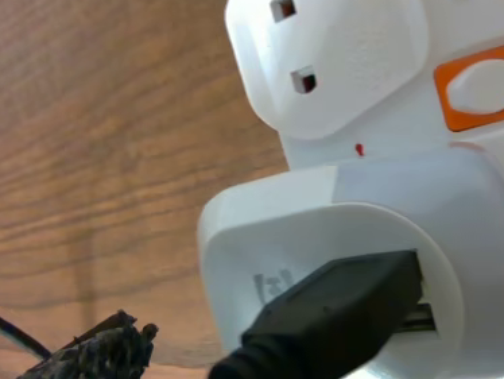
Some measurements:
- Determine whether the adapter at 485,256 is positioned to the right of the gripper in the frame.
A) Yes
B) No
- A
